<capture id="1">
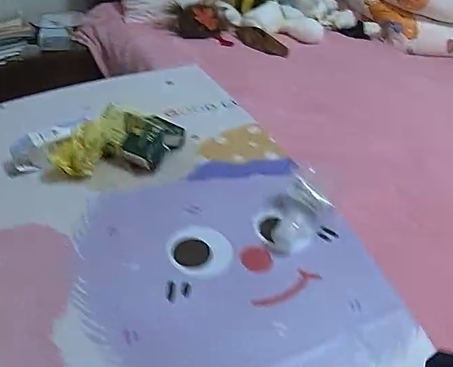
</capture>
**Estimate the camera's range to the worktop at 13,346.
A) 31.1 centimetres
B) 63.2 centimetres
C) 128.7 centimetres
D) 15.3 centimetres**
A) 31.1 centimetres

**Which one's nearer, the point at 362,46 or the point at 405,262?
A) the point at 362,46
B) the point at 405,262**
B) the point at 405,262

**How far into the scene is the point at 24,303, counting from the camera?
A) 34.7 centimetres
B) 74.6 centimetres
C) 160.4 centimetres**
A) 34.7 centimetres

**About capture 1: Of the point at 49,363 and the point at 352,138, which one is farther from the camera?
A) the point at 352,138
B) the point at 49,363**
A) the point at 352,138

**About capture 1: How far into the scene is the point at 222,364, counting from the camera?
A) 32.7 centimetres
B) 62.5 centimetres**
A) 32.7 centimetres

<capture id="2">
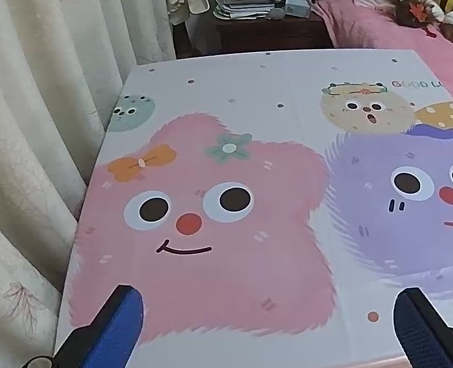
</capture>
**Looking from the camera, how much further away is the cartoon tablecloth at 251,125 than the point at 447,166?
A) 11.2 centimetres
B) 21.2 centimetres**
A) 11.2 centimetres

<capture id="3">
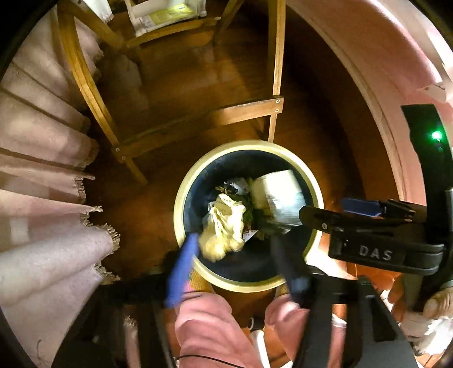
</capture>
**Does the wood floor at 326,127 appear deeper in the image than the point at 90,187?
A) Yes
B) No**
A) Yes

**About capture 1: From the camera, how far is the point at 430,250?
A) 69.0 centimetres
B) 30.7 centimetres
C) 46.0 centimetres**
A) 69.0 centimetres

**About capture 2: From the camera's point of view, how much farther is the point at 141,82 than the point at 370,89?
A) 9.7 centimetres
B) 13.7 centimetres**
A) 9.7 centimetres

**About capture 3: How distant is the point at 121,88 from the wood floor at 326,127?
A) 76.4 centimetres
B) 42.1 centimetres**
A) 76.4 centimetres

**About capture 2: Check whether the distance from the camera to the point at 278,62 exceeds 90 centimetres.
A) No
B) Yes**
A) No

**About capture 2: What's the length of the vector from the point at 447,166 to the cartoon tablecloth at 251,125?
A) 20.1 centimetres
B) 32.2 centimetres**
B) 32.2 centimetres

